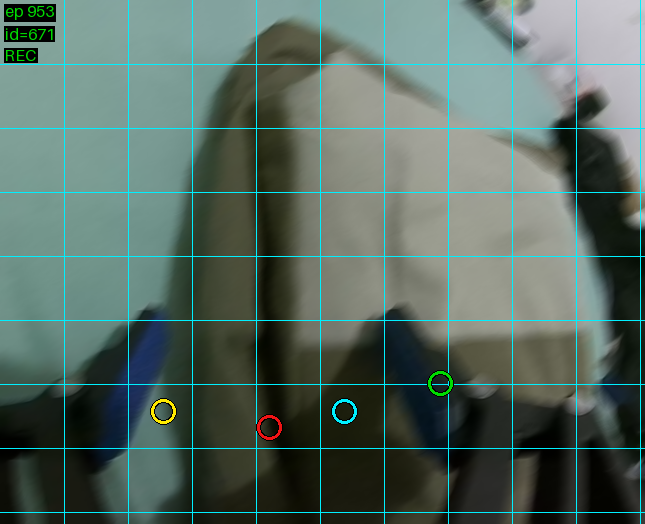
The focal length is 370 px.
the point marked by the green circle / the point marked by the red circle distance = 6.1cm
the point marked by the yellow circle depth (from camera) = 12.4cm
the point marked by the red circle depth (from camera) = 11.5cm
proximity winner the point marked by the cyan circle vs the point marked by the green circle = the point marked by the green circle
